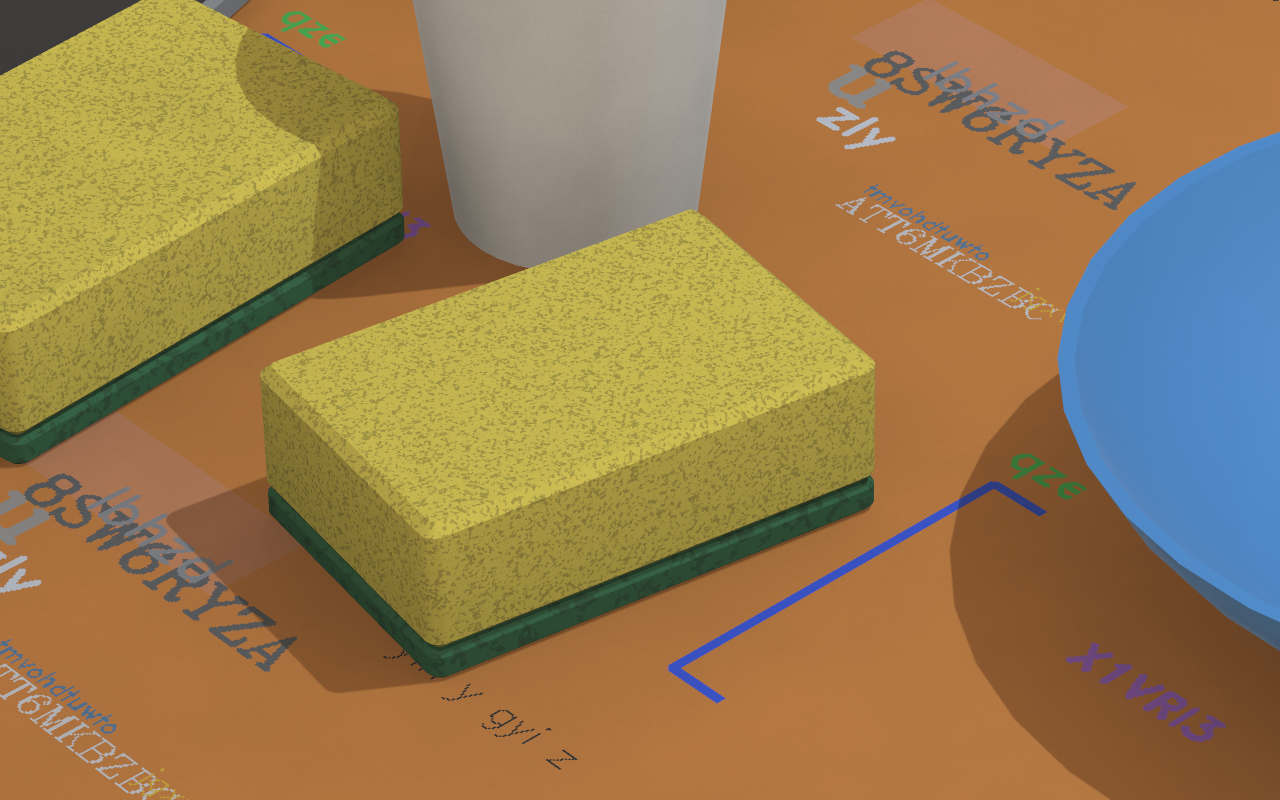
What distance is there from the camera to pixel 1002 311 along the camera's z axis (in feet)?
3.546

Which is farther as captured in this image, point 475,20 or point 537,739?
point 475,20

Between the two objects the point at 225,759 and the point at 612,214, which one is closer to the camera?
the point at 225,759

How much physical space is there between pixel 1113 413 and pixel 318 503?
0.141 metres

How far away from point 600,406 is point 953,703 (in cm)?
8.1

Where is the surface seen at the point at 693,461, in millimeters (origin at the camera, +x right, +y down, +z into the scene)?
(9, 11, 999)

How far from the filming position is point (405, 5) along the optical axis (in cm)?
117.4

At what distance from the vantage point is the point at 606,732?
98.0cm

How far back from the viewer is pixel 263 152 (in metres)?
1.071

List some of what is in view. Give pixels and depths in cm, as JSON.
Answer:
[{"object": "sponge", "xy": [567, 440], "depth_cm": 99.3}]

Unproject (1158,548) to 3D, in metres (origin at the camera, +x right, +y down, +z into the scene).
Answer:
(0.087, 0.025, 0.957)

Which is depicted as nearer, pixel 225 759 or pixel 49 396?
pixel 225 759

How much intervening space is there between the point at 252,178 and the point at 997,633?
0.170 m

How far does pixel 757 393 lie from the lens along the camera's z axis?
1004mm

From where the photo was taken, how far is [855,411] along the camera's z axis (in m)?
1.015

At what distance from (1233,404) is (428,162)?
0.182m

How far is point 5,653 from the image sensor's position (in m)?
1.000

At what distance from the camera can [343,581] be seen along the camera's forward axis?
1011 millimetres
